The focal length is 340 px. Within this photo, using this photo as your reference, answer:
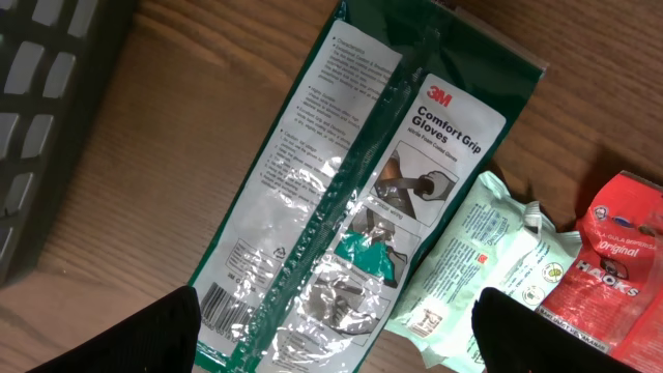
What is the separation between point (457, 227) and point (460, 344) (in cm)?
8.0

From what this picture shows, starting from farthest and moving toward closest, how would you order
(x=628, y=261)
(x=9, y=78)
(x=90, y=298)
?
(x=90, y=298) > (x=628, y=261) > (x=9, y=78)

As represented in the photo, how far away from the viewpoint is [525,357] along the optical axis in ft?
0.234

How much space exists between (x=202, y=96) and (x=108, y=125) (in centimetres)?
7.2

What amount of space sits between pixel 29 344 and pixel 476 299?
0.337 metres

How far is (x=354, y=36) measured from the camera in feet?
0.708

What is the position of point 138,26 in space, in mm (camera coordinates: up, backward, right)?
(110, -228, -134)

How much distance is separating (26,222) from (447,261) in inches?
11.01

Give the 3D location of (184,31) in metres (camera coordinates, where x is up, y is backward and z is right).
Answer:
(0.106, -0.227, -0.102)

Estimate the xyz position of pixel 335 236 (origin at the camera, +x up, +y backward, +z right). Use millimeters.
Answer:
(-33, -224, 1)

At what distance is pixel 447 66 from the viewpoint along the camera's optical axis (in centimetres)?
21.4

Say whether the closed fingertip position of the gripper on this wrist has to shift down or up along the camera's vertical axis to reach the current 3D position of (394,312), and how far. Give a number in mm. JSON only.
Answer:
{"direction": "down", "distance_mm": 53}

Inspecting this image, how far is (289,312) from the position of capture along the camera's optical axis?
232 millimetres

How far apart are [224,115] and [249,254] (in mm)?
97

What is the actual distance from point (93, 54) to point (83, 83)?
0.063 feet

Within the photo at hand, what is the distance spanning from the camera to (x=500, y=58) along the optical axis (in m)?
0.217

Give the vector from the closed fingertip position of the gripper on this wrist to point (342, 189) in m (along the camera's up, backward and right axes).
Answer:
(0.032, -0.125, 0.006)

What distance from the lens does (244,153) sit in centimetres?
23.5

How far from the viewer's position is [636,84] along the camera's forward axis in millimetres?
220

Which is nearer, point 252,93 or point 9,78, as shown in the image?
point 9,78

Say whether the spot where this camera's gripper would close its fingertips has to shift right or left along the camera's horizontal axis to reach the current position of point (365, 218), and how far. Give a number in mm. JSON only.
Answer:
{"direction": "right", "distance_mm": 21}

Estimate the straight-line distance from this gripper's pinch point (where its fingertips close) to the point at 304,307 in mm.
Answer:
146

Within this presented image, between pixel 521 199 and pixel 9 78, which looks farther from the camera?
pixel 521 199

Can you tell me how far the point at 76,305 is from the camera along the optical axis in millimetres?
255

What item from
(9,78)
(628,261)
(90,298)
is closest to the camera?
(9,78)

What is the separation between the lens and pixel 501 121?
0.217 meters

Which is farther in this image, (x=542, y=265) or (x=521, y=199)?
(x=521, y=199)
